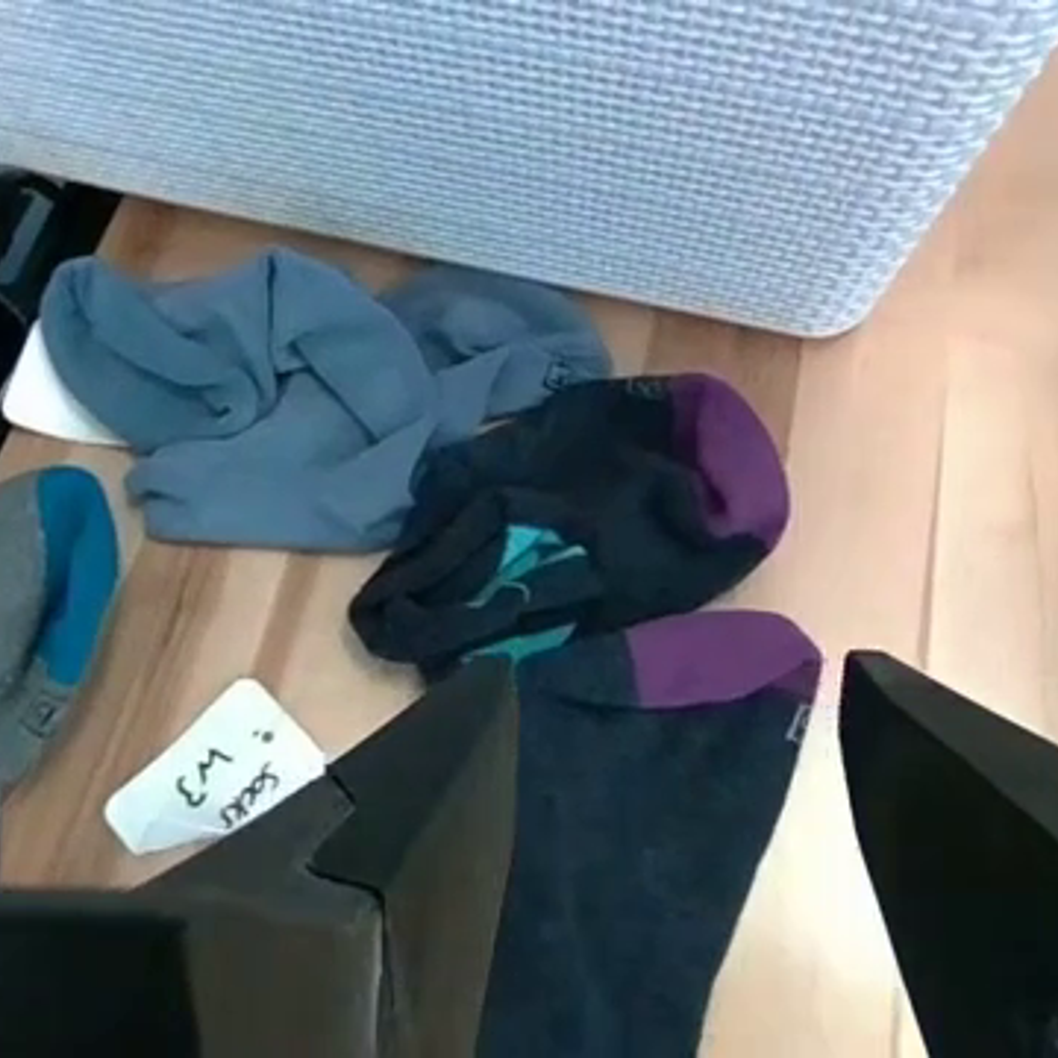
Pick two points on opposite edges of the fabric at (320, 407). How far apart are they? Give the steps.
Physical size ≈ 7.7 cm
Edge pixels: (312, 546), (329, 265)
Size in the image = √((329 − 312)² + (546 − 265)²) = 282 px
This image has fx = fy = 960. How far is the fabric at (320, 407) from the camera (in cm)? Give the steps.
Distance from the camera = focal length × physical size ÷ size in the image = 960 × 7.7 ÷ 282 = 26.2 cm
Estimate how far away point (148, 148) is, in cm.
26.9
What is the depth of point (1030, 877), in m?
0.066
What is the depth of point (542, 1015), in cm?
21.5
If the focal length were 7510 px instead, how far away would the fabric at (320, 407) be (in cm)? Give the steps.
Distance from the camera = focal length × physical size ÷ size in the image = 7510 × 7.7 ÷ 282 = 205.1 cm
